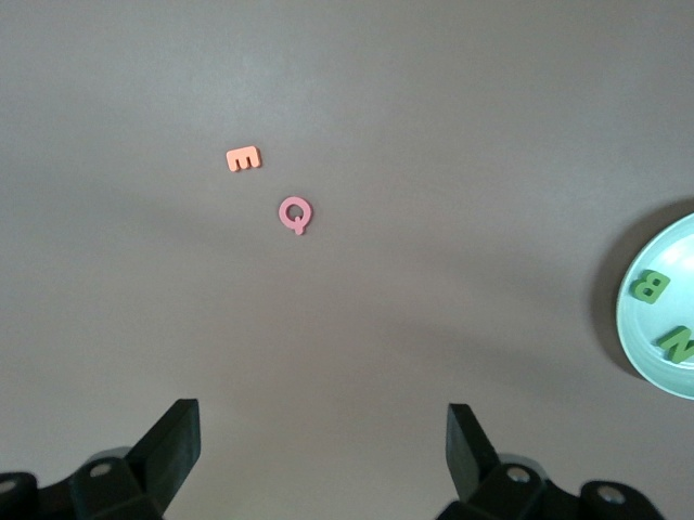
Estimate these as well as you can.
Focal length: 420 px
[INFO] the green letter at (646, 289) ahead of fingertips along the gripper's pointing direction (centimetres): 25
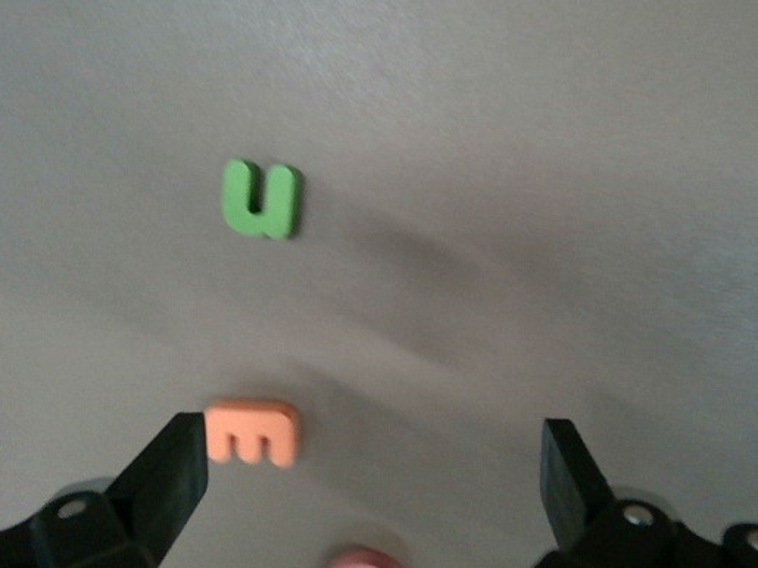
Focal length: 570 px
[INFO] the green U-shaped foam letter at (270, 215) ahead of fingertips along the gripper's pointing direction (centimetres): 3
